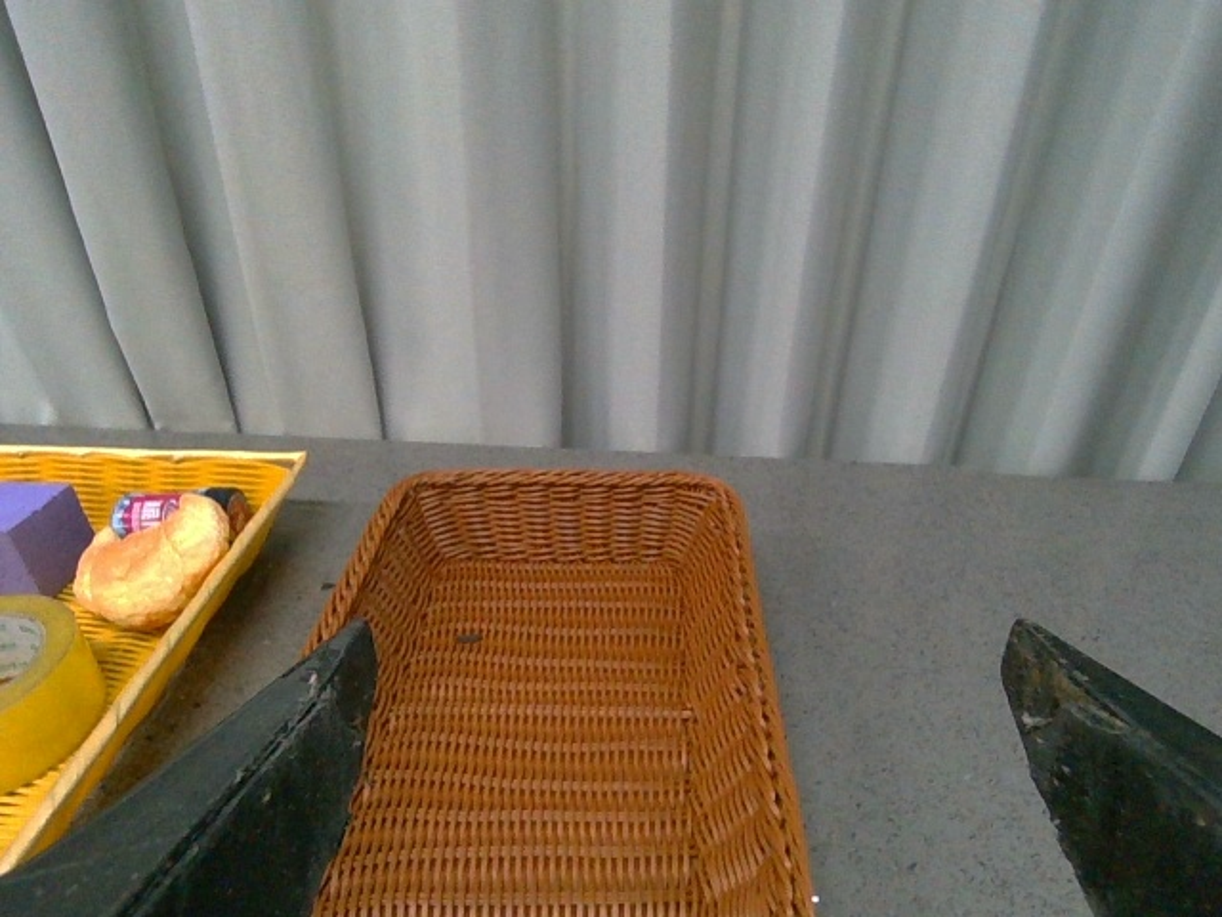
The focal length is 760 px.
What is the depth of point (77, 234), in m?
0.627
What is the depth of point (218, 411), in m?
0.715
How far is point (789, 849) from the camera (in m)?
0.298
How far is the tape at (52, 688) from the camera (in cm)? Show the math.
Real span ≈ 9.0 cm
Opposite edges: (52, 600), (52, 767)
Apparent span = 767 - 600 = 167 px
Distance = focal length · real span / apparent span = 760 · 9.0 / 167 = 41.0 cm
